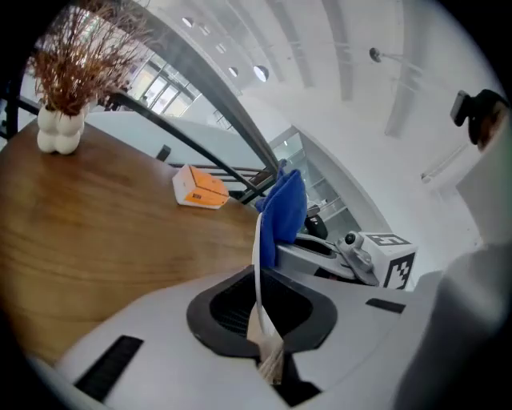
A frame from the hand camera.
[request] Whats the length of the orange box
A) 17.7 centimetres
B) 10.4 centimetres
C) 30.2 centimetres
[reply] A
[request] Work out which of the orange box and the blue cloth is closer to the camera.
A) the orange box
B) the blue cloth
[reply] B
